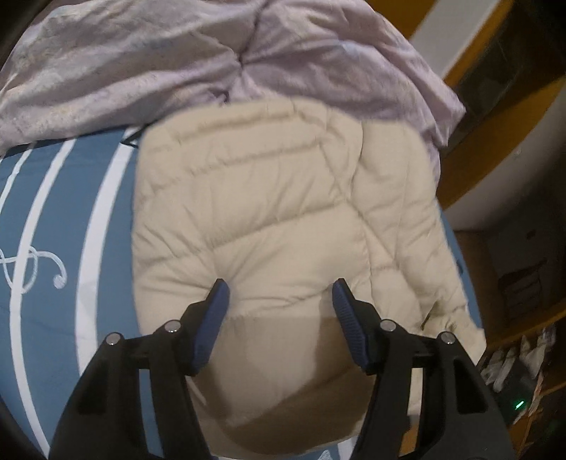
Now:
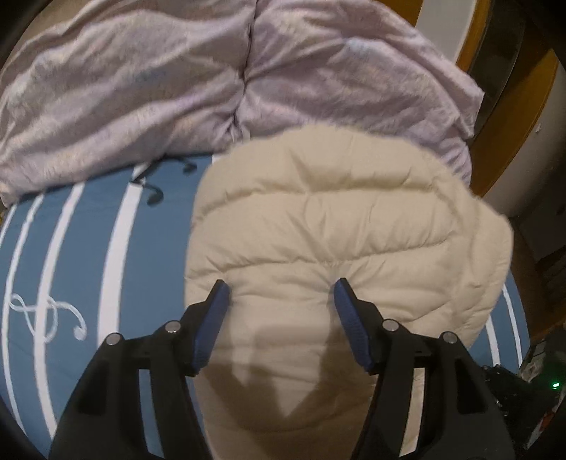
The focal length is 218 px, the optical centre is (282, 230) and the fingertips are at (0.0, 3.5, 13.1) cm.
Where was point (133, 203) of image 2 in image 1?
[123, 163]
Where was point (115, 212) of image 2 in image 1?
[104, 170]
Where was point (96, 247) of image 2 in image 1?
[83, 200]
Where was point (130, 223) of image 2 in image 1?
[118, 180]
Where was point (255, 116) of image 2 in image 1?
[245, 96]
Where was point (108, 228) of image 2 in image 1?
[96, 184]
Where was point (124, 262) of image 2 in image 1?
[109, 215]
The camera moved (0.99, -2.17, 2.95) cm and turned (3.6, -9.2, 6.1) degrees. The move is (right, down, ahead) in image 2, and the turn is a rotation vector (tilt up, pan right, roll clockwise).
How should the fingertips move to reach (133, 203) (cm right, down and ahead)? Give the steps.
In image 1: (123, 163)
Lens distortion: too large to triangulate
Depth ≈ 24.2 cm
Right of the camera ≈ -19.9 cm
Down from the camera ≈ -3.6 cm
Offset = (right, down, depth) − fingertips = (-19.9, -3.6, 24.2) − (0.0, 3.5, 13.1) = (-19.9, -7.1, 11.1) cm
Would closing now pinch that exact spot? no
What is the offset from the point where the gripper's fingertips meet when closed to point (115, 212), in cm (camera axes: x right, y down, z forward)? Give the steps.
In image 1: (104, 170)
Lens distortion: too large to triangulate
Depth ≈ 22.9 cm
Right of the camera ≈ -22.4 cm
Down from the camera ≈ -2.4 cm
Offset = (right, down, depth) − fingertips = (-22.4, -2.4, 22.9) − (0.0, 3.5, 13.1) = (-22.4, -5.9, 9.8) cm
Would closing now pinch that exact spot? no
